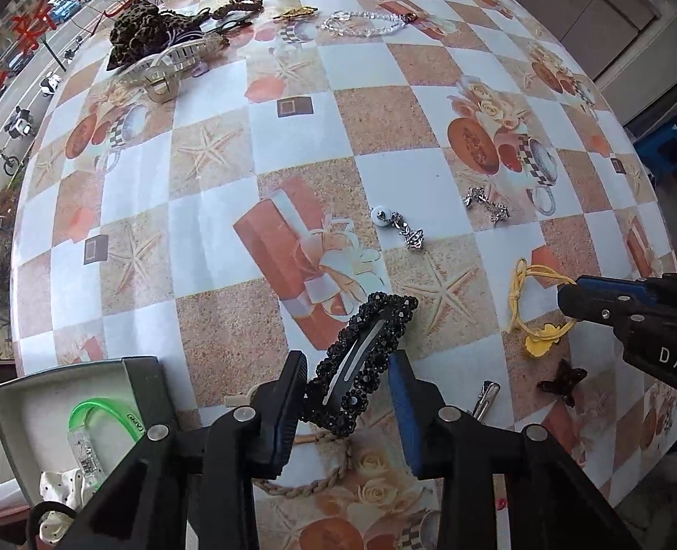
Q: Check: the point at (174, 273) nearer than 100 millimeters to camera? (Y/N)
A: N
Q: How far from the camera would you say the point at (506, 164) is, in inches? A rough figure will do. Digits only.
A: 8
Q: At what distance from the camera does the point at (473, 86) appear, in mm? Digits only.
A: 207
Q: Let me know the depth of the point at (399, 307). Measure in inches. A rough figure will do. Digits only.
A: 5
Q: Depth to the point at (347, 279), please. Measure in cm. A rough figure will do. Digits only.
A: 17
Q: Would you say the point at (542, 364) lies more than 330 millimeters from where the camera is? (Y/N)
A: N
